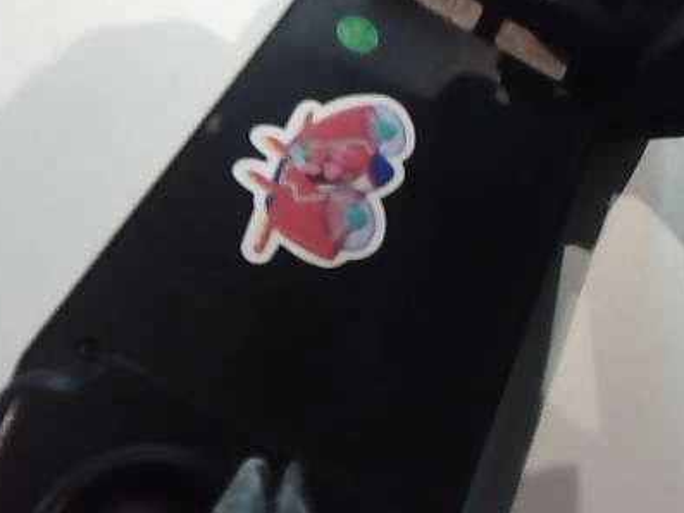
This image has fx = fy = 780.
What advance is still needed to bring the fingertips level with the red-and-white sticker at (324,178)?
~8 cm
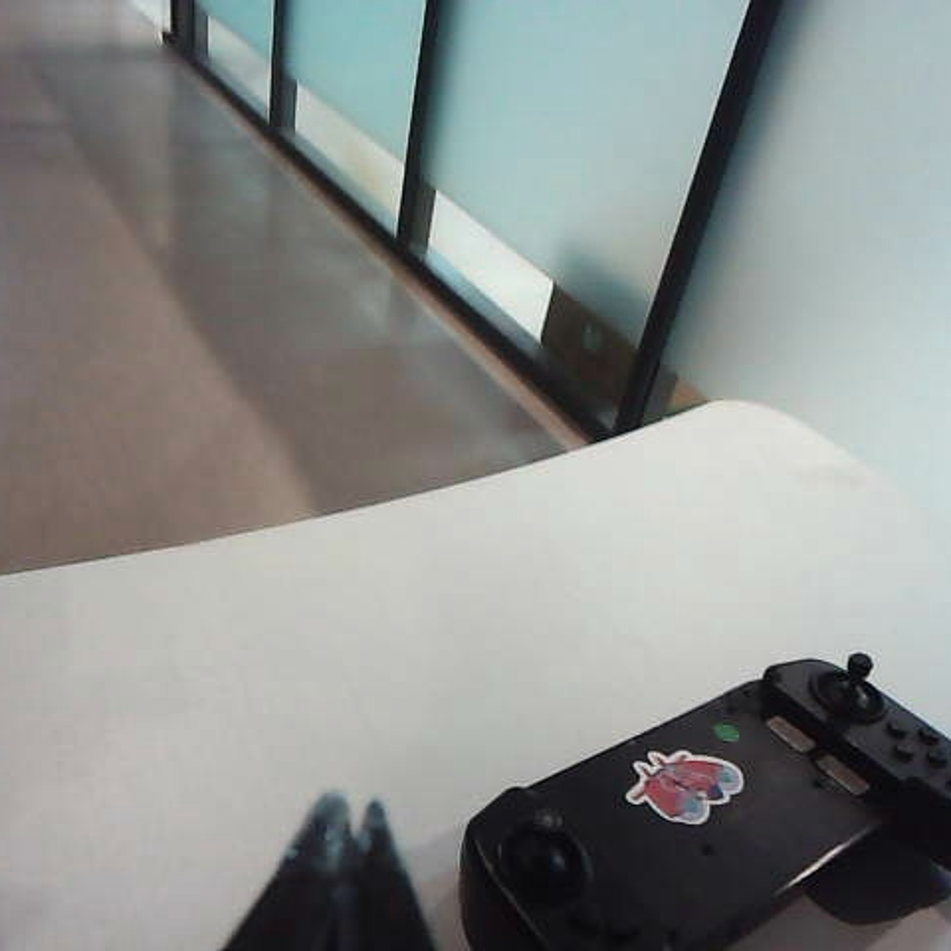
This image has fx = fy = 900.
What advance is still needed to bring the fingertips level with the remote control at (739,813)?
~17 cm
